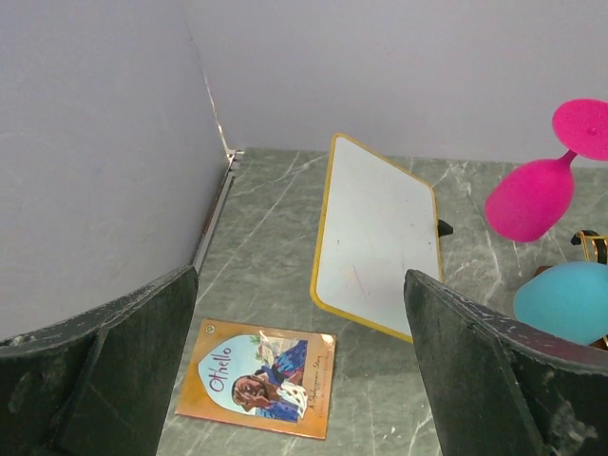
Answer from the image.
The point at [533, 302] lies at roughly 0.395 m from the camera.
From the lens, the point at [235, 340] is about 0.527 m away.
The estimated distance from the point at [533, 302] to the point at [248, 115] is 0.561 m.
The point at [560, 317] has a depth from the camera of 0.360 m.
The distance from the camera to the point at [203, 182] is 0.681 m.
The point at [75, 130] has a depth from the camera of 0.364 m.
